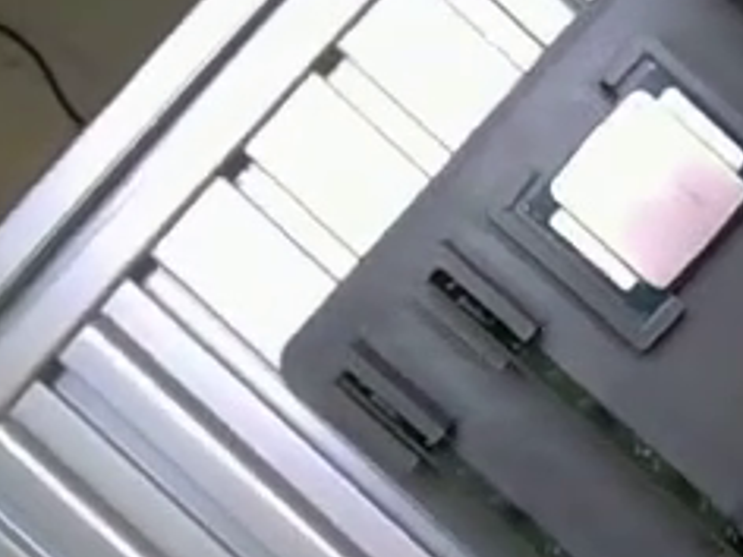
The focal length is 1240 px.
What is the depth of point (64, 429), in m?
0.355
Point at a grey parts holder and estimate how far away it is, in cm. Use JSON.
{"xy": [646, 366], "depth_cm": 34.3}
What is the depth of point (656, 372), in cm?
34.3
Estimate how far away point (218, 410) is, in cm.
35.4
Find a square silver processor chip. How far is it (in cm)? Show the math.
Location: (646, 193)
Edges: (589, 257), (711, 121)
Size in the image = √((711 − 589)² + (257 − 121)²) = 183 px
Real size ≈ 4.9 cm
Depth = focal length × real size ÷ size in the image = 1240 × 4.9 ÷ 183 = 33.2 cm
